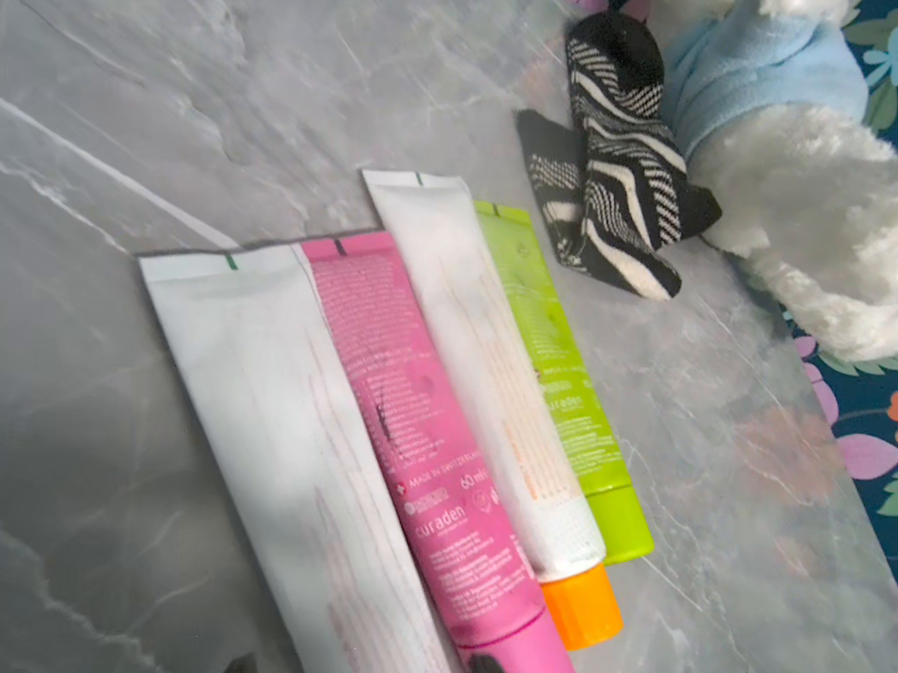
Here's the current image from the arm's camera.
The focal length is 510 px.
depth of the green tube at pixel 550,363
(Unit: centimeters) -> 19.4 cm
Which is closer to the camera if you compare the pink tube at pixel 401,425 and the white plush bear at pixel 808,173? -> the pink tube
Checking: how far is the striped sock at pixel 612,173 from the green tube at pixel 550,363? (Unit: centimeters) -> 14.2 cm
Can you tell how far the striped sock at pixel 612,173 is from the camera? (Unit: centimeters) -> 27.4 cm
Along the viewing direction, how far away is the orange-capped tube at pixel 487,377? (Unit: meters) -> 0.172 m
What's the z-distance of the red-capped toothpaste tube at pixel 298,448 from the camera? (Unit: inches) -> 5.1 in
